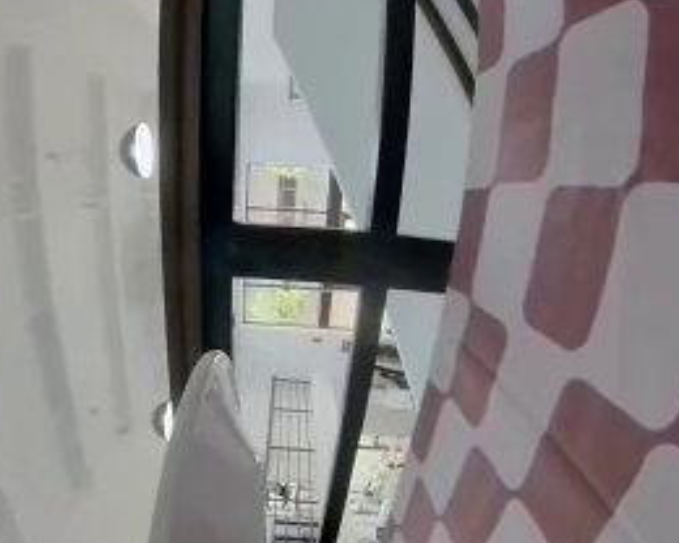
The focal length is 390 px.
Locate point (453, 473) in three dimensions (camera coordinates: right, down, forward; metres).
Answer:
(0.098, 0.159, 0.295)

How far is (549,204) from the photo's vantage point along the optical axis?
0.232 m

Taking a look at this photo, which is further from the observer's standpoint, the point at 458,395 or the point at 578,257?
the point at 458,395

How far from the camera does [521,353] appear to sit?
241 mm

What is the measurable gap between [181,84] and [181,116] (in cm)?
3.1

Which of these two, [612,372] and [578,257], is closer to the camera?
[612,372]

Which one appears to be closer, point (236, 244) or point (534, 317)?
point (534, 317)

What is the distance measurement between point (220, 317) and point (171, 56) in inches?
10.96

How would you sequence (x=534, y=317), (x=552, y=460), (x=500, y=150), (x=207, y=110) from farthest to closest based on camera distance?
(x=207, y=110)
(x=500, y=150)
(x=534, y=317)
(x=552, y=460)

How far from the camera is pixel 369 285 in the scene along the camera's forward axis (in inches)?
17.49

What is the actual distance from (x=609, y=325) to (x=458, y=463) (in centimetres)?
17.3

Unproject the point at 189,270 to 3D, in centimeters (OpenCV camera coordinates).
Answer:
(-15.7, -0.5, 40.0)

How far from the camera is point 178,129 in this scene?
0.373 metres

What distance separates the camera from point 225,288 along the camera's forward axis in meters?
0.420

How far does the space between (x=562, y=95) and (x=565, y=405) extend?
0.560 feet

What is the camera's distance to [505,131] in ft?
0.932

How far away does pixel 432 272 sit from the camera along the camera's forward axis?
44.3 centimetres

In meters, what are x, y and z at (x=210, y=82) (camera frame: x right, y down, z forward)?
(-0.120, -0.192, 0.373)

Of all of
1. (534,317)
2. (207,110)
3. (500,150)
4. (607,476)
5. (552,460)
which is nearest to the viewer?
(607,476)

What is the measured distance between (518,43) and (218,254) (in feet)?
1.062

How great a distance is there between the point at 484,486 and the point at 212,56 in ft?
1.445

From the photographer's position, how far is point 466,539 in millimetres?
250

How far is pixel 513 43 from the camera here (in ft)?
0.891
